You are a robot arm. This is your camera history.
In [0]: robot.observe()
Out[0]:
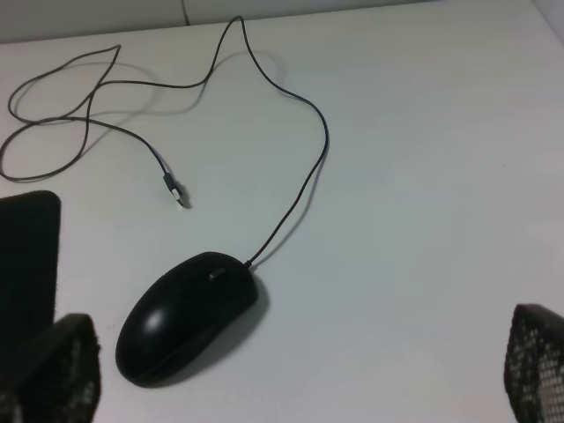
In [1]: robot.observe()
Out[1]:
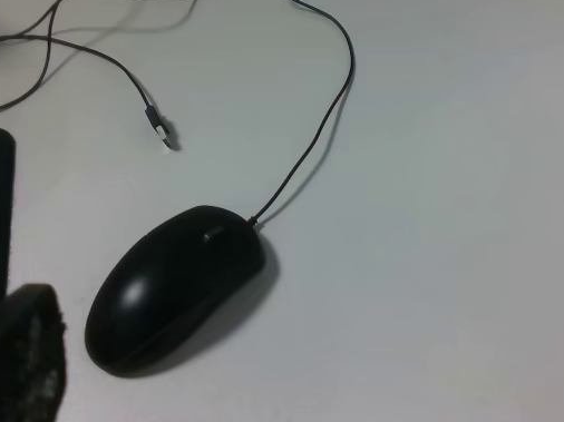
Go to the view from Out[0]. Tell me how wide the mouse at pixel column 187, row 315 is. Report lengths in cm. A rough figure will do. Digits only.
6

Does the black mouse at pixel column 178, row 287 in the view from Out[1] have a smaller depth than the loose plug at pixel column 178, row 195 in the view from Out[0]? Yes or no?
yes

